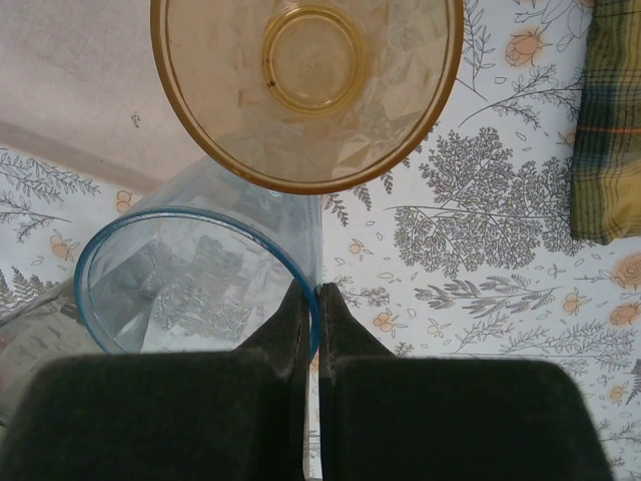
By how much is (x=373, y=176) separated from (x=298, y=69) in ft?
0.463

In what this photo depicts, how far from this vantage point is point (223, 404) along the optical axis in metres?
0.033

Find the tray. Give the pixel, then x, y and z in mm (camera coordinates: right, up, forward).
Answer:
(70, 80), at (-152, 95, 235)

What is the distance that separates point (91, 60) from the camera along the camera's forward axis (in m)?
0.231

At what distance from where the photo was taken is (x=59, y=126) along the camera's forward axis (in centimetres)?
24.5

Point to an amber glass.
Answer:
[309, 80]

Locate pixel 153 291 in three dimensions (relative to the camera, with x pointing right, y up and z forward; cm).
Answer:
(-6.8, -2.1, 15.7)

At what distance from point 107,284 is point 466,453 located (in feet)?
0.467

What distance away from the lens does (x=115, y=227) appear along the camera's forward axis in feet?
0.389

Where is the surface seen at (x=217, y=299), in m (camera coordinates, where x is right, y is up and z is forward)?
(-0.045, -0.026, 0.169)

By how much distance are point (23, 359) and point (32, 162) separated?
0.137 metres

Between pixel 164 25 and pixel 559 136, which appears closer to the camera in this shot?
pixel 164 25

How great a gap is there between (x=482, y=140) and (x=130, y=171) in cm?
23.0

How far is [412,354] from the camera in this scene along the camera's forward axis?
0.319 metres

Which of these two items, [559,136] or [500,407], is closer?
[500,407]

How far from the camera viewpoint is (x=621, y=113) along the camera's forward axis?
22.0 cm

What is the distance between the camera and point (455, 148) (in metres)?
0.256

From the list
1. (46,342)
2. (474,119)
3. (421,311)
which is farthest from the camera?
(421,311)

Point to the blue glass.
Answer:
[185,276]

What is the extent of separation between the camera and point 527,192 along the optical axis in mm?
268
